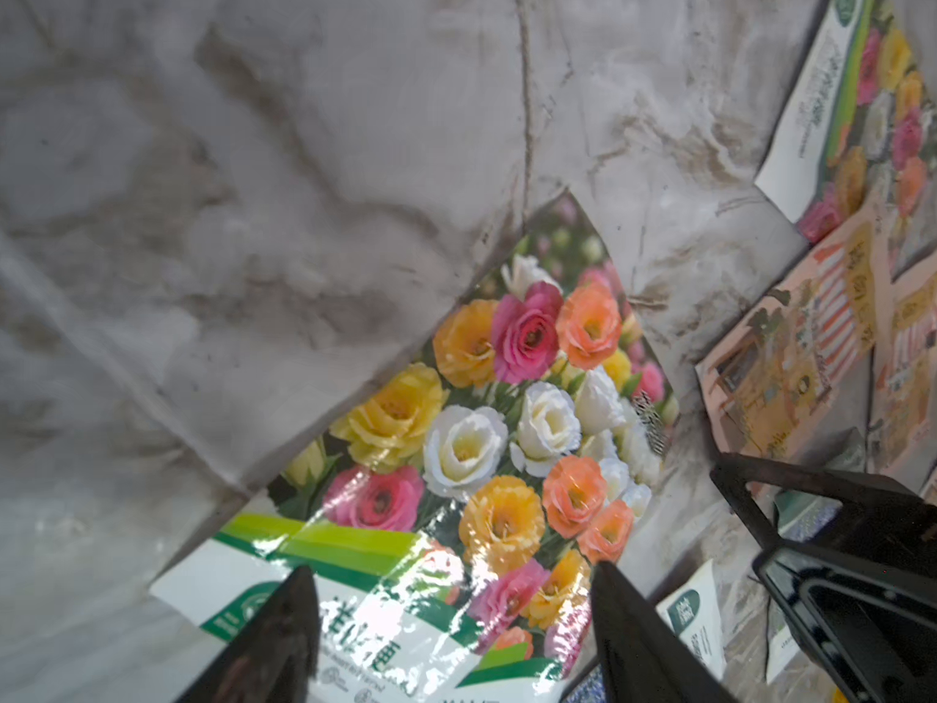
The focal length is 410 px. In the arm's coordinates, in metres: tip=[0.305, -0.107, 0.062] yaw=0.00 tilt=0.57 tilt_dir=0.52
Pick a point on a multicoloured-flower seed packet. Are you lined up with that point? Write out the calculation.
Multicoloured-flower seed packet: pixel (454, 505)
Where the gripper would land: (391, 493)
Offset right in the image: about 0.023 m
Offset up in the image: about -0.011 m
Image right, in the arm's axes = (cos(yaw), sin(yaw)) = (cos(0.00), sin(0.00)) = (1.000, 0.000)
Image up, in the arm's axes = (-sin(yaw), cos(yaw)) = (0.000, 1.000)
Move = offset right * image right + offset up * image up = 0.023 * (1.000, 0.000) + (-0.011) * (0.000, 1.000) = (0.023, -0.011) m
Target = tip + move = (0.305, -0.107) + (0.023, -0.011) = (0.328, -0.118) m
Distance to move = sqrt(0.023^2 + (-0.011)^2) = 0.025 m
Lined up (within 0.02 m)? 0.025 >= 0.02, so no
